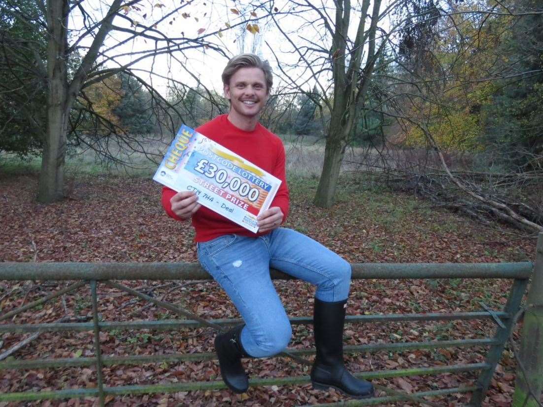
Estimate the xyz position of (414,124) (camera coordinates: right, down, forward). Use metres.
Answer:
(3.93, -2.17, 9.92)

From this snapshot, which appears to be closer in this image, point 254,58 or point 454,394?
point 254,58

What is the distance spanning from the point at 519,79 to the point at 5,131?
15.2 meters

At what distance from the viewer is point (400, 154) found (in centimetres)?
1501

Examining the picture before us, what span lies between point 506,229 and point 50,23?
38.3 ft

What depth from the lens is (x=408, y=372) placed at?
2.32m

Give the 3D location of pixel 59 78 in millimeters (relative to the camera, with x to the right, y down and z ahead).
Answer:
(-5439, -3224, 9243)

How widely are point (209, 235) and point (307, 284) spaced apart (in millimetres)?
3492

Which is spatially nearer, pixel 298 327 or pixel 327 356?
pixel 327 356

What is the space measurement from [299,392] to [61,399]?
82.5 inches

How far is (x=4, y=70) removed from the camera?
996cm

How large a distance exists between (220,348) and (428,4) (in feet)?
21.6

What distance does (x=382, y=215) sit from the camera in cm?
951

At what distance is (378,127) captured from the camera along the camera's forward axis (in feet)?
34.8

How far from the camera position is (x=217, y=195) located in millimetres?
1863

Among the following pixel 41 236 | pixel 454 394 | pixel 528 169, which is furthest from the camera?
pixel 528 169

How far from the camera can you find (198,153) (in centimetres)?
186

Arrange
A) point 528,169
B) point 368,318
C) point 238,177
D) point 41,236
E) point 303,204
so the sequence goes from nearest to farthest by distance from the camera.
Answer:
point 238,177 → point 368,318 → point 41,236 → point 303,204 → point 528,169

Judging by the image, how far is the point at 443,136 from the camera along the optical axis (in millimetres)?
21089

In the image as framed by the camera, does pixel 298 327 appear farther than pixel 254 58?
Yes

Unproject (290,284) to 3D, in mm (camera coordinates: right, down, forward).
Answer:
(282, 1171, 5212)

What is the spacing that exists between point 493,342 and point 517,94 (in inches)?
622

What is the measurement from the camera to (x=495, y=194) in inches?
363
